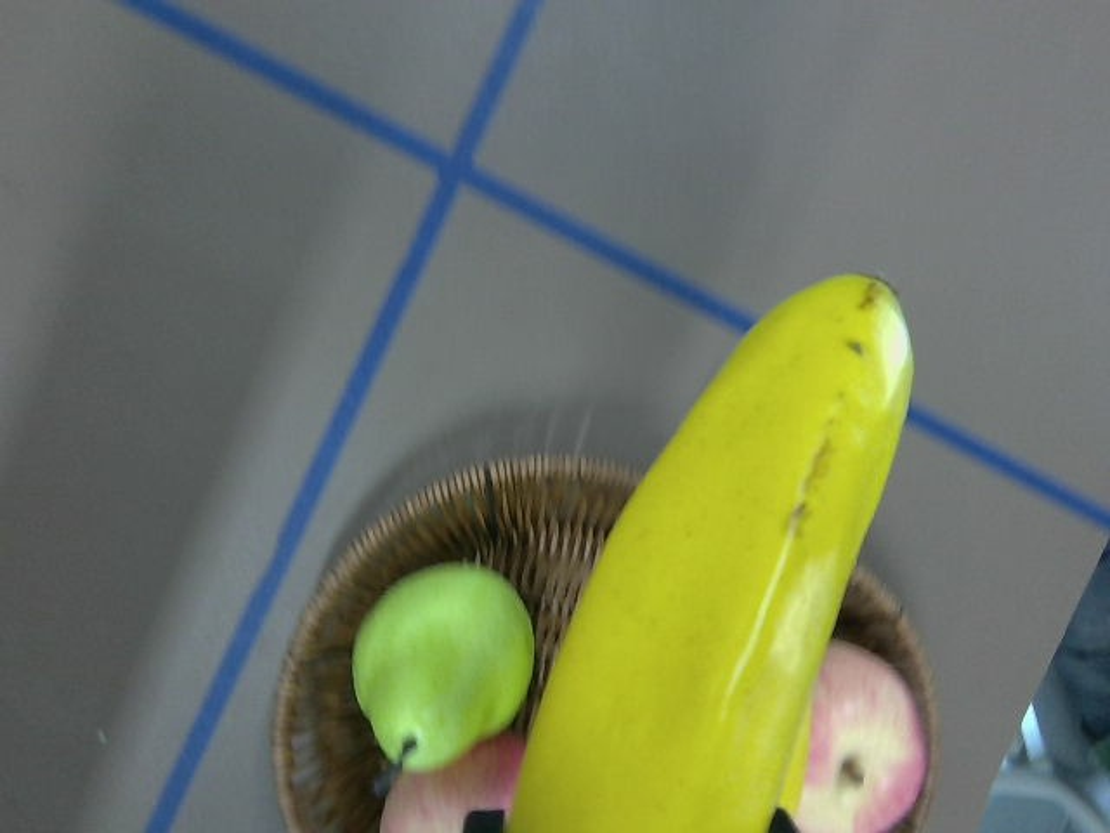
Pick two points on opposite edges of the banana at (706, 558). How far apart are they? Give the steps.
True size ≈ 4.1 cm
Edge pixels: (612, 531), (842, 599)
Size in pixels = √((842 - 612)² + (599 - 531)²) = 240 px
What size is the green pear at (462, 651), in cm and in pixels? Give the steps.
True size ≈ 7.1 cm
Edge pixels: (359, 705), (527, 618)
Size in pixels = √((527 - 359)² + (705 - 618)²) = 189 px
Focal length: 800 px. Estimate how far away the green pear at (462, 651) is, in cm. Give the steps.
Distance from the camera = focal length × true size / size in pixels = 800 × 7.1 / 189 = 30.1 cm
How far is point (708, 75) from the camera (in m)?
0.363
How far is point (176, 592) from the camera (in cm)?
35.1
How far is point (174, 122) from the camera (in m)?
0.328
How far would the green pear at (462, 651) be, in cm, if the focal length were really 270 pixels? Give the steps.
Distance from the camera = focal length × true size / size in pixels = 270 × 7.1 / 189 = 10.1 cm
